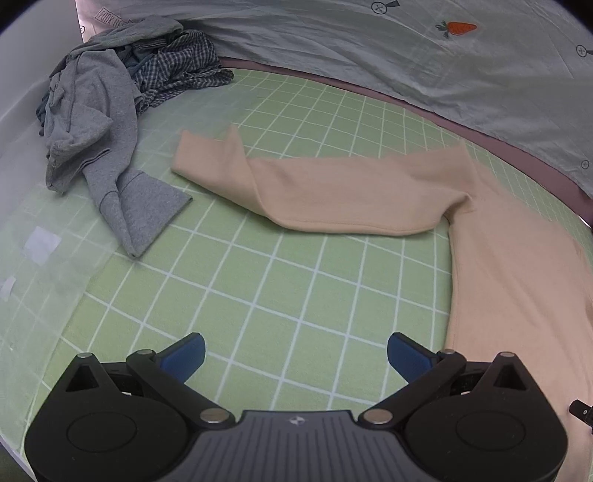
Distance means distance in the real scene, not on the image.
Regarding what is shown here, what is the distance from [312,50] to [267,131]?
0.859ft

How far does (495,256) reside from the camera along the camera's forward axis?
274 mm

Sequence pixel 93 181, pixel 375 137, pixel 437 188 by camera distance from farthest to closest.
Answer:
pixel 375 137
pixel 437 188
pixel 93 181

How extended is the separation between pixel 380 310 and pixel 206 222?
171 millimetres

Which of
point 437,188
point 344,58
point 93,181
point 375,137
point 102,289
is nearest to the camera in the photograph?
point 102,289

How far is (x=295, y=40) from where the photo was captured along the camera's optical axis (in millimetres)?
399

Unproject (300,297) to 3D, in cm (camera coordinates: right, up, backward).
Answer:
(0.4, -2.1, -21.8)

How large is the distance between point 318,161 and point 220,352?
235 mm

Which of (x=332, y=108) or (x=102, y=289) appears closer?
(x=102, y=289)

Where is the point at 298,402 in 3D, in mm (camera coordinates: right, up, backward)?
(2, -92, -177)

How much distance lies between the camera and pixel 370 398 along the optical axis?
0.184 metres

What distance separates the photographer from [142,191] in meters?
0.243

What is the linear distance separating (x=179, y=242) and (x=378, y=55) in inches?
18.78

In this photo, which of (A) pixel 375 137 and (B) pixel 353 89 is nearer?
(A) pixel 375 137

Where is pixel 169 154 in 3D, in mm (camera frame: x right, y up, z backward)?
(-152, 139, -287)

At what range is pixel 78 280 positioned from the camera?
7.68 inches

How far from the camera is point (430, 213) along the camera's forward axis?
0.283 meters

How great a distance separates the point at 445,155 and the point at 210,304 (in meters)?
0.332

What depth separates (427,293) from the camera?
23.4 cm

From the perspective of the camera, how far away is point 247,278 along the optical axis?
22.0 centimetres

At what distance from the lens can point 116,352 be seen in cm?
17.3

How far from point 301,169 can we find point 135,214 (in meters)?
0.182

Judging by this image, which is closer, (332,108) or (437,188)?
(437,188)
